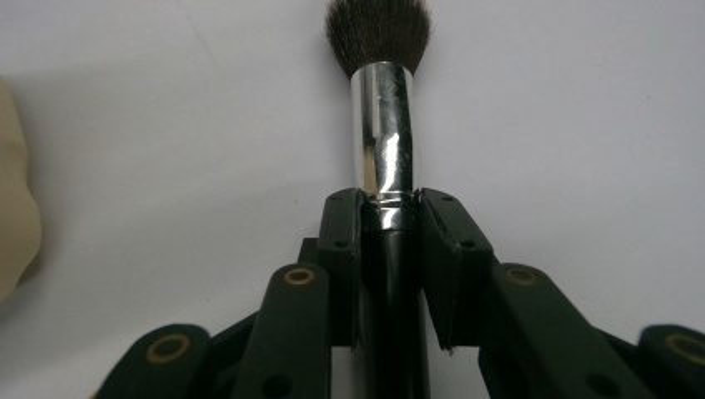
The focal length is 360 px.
**What's the z-distance of the point at (128, 308) from the camera? Tell me briefly.**
Approximately 10.3 centimetres.

**Which has the lower depth value, the makeup brush at (381, 125) or the point at (483, 190)? Answer in a sentence.**
That's the makeup brush at (381, 125).

**i need the depth for the point at (83, 170)
Tell me briefly.**
Estimated at 11.4 centimetres.

**How far into the scene is the point at (562, 256), counting from the camera? Tell me briefly.**
Roughly 11.4 centimetres.

**Estimate the camera's range to the point at (100, 273). Answer in a sentence.**
The depth is 10.5 centimetres.

**What's the distance from my viewpoint to the point at (207, 369)? Tell me briefly.**
Roughly 5.5 centimetres from the viewpoint.

**How far does the point at (178, 145) lie from the point of view of this shot? Tell me briefly.**
Looks like 11.8 centimetres.

